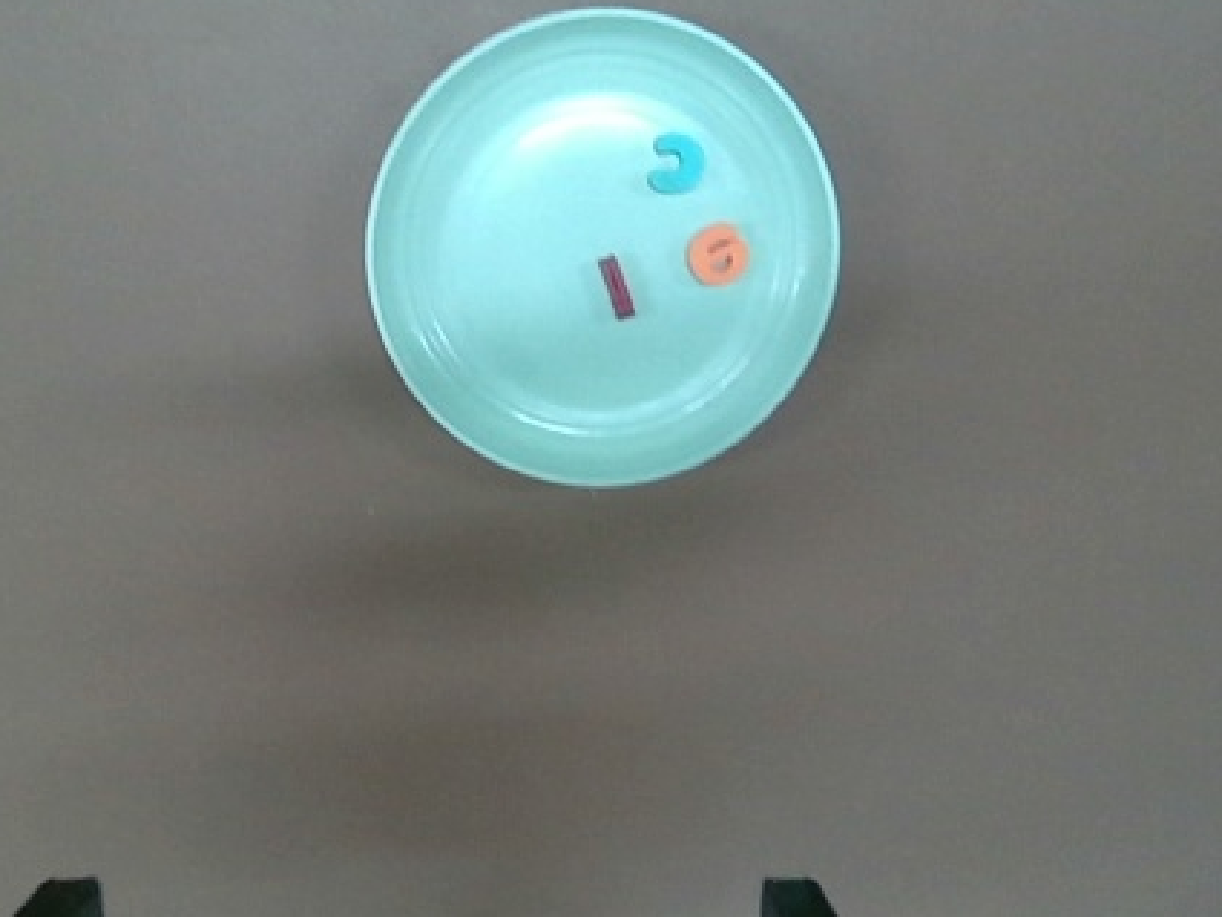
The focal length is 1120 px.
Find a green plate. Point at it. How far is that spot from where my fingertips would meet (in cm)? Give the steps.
Where the fingertips would meet: pixel (436, 902), depth: about 16.4 cm
Green plate: pixel (590, 136), depth: about 47.0 cm
Ahead = object depth - fingertip depth = 47.0 - 16.4 = 30.6 cm
Right of the fingertips: about 4.6 cm
Down from the fingertips: about -20.8 cm
Distance = sqrt(ahead^2 + right^2 + down^2) = sqrt(30.6^2 + 4.6^2 + (-20.8)^2) = 37.3 cm
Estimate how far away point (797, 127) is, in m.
0.446
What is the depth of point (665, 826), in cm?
58.0
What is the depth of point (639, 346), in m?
0.498
